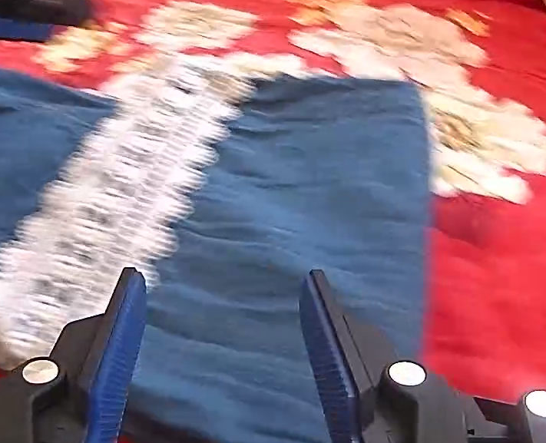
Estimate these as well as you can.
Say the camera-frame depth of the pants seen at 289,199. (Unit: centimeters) 22.7
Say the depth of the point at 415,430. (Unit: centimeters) 6.9
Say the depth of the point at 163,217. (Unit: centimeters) 20.3
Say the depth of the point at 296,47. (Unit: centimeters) 37.8
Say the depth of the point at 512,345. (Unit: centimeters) 17.6
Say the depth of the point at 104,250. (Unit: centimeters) 18.8
